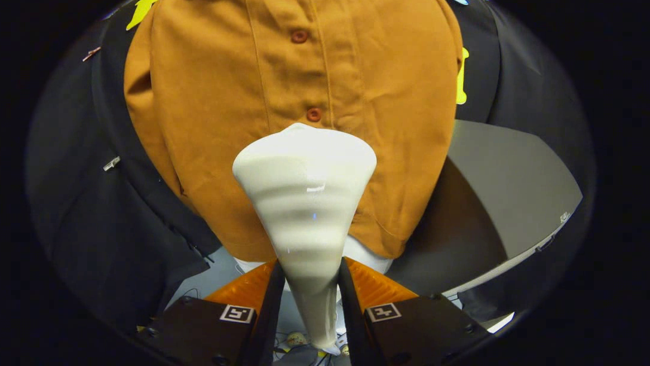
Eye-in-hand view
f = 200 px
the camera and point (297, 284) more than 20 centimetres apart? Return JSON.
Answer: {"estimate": false}
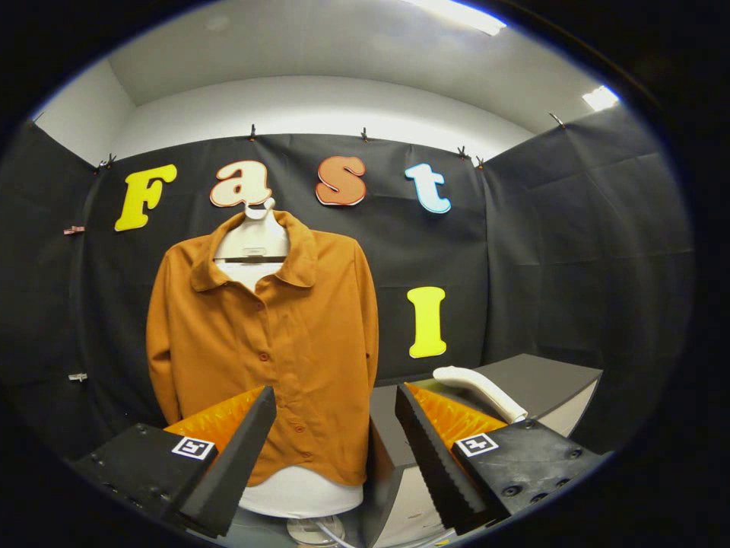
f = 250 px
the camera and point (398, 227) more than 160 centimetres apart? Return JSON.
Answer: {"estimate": false}
